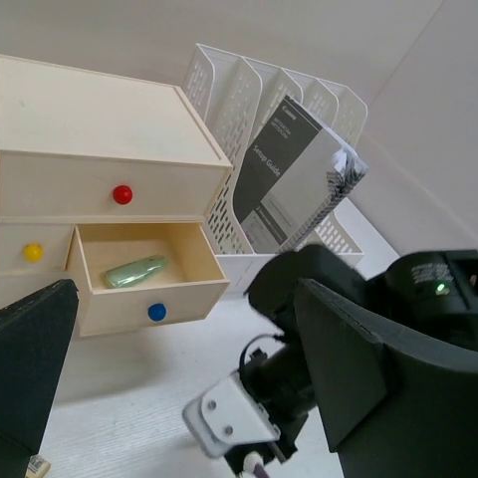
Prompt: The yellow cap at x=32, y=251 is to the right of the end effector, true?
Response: No

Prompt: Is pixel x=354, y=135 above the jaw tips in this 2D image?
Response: Yes

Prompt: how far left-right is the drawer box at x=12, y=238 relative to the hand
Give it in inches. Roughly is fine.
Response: Left 7 inches

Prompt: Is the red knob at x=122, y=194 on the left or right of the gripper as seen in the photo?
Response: Left

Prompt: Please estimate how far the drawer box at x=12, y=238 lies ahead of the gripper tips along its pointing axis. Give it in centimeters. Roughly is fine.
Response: 16 centimeters

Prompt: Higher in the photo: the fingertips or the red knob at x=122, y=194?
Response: The red knob at x=122, y=194

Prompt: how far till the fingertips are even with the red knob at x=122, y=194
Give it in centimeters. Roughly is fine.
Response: 19 centimeters

